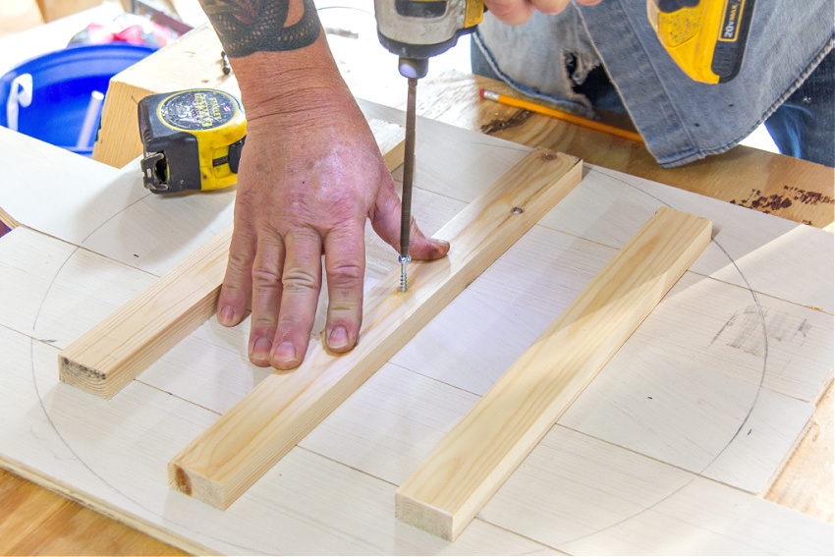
What's the depth to the long drill bit at (407, 180) (centimetres)? 79.1 centimetres
check: width of the tape measure at (191, 139) < 4 centimetres? (Y/N) N
What's the grasp width for the pencil at (559, 115) (centimetres)? 0.7 centimetres
how wide the long drill bit at (407, 180) is (centimetres)? 0.6 centimetres
Does the scrap wood piece at (377, 335) surpass 5 centimetres in width? (Y/N) N
